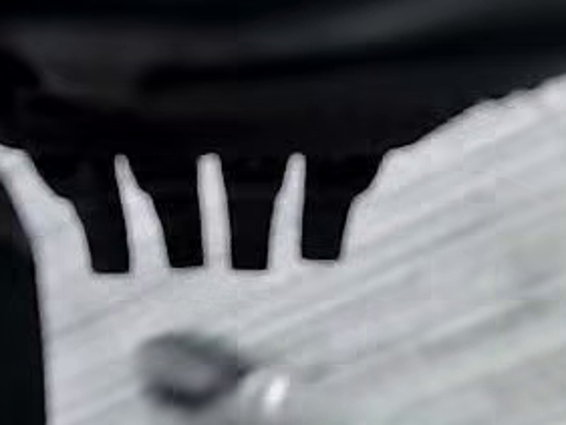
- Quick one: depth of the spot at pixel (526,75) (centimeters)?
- 6.9 centimeters
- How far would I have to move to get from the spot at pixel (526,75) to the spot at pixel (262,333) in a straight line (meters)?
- 0.564 meters
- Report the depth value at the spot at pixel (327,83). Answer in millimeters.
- 65 millimeters
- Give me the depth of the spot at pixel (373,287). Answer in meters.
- 0.607 meters
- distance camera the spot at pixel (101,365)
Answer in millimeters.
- 646 millimeters
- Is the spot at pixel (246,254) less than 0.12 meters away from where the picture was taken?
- No
